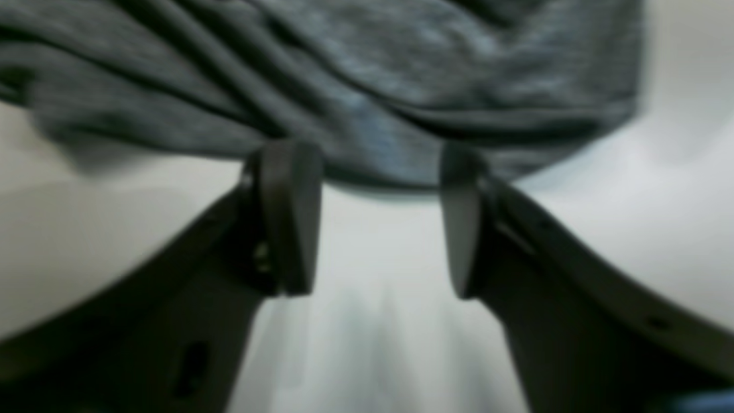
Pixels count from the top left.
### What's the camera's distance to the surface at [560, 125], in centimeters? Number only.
18.9

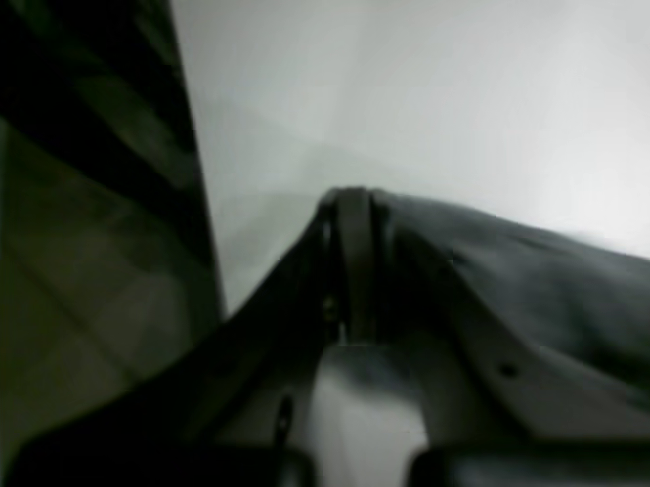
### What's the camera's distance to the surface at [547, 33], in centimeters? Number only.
15.5

